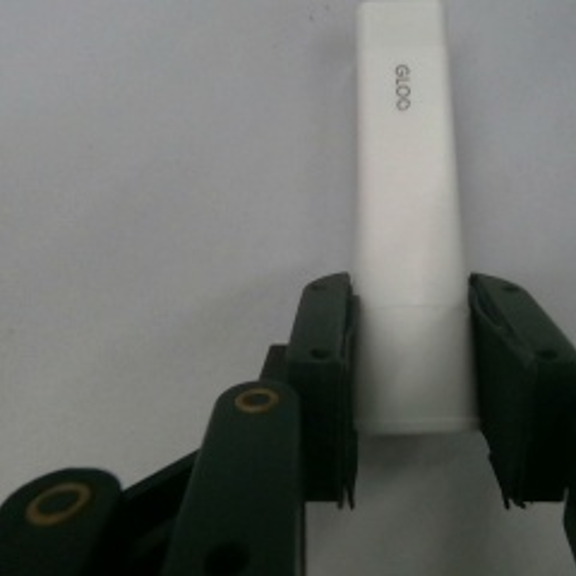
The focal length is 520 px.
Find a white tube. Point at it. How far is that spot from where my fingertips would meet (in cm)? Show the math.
Where the fingertips would meet: pixel (400, 322), depth ≈ 11.4 cm
White tube: pixel (414, 354), depth ≈ 8.1 cm
Forward = object depth − fingertip depth = 8.1 − 11.4 = -3.3 cm
Right of the fingertips ≈ -0.1 cm
Down from the fingertips ≈ 0.3 cm
Total distance = √(forward² + right² + down²) = √((-3.3)² + (-0.1)² + 0.3²) = 3.3 cm
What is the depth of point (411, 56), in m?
0.093
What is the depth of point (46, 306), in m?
0.114
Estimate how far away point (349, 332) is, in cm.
7.9
